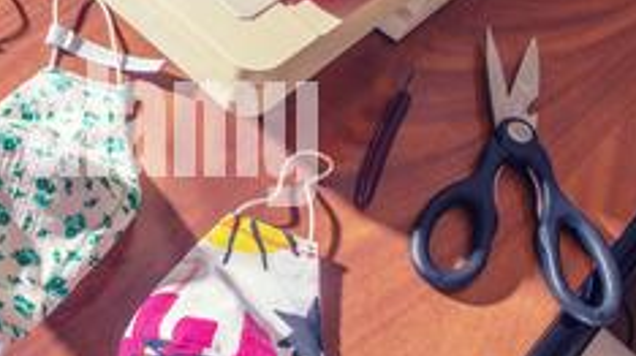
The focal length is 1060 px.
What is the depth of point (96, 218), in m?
0.604
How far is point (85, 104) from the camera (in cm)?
64.5
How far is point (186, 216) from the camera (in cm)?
62.6
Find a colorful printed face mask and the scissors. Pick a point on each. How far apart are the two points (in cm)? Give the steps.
Colorful printed face mask: at (33, 199), depth ≈ 59.7 cm
Scissors: at (547, 202), depth ≈ 62.9 cm
Difference across the image ≈ 30.2 cm
Depth difference = 62.9 − 59.7 = 3.2 cm
Total distance = √(difference across the image² + depth difference²) = √(30.2² + 3.2²) = 30.4 cm
